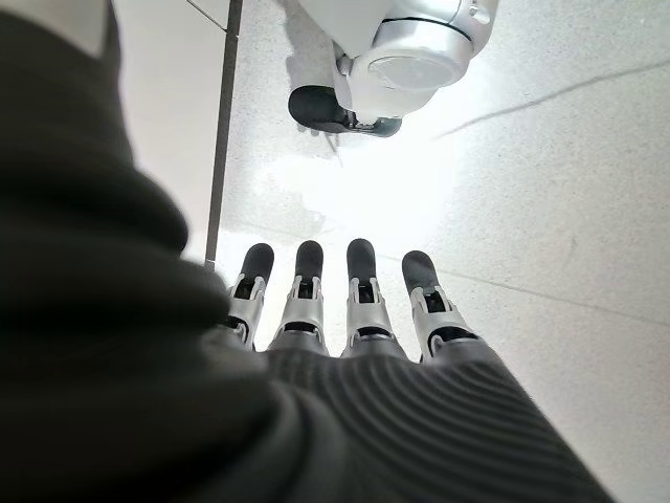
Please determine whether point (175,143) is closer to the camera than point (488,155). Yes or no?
Yes.
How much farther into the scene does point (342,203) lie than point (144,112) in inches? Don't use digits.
Eight inches.
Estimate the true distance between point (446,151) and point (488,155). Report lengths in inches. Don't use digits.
Two inches.
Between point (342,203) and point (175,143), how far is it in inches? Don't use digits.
Ten inches.
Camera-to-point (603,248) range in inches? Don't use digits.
Nineteen inches.
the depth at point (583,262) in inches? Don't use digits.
Nineteen inches.
